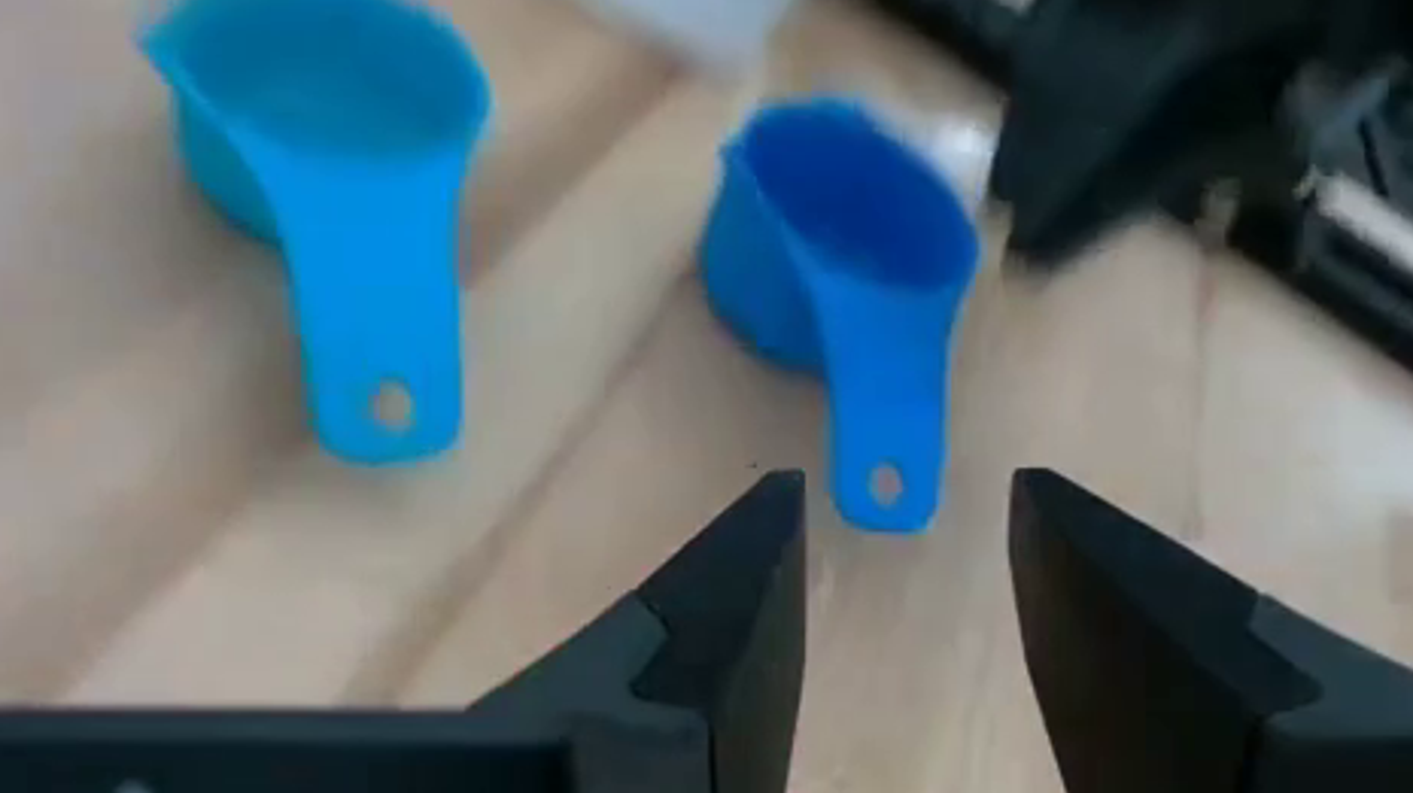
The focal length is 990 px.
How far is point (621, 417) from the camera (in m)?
0.256
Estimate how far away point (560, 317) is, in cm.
26.9
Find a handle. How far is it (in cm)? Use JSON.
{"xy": [369, 226], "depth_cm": 21.0}
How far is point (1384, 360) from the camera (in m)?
0.480
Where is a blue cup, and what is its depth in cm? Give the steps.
Pixel: (882, 253)
Edges: (709, 292), (949, 331)
Size in pixels = sqrt((949 - 709)^2 + (331 - 292)^2) = 243 px
Actual size ≈ 7.2 cm
Depth = focal length * actual size / size in pixels = 990 * 7.2 / 243 = 29.3 cm
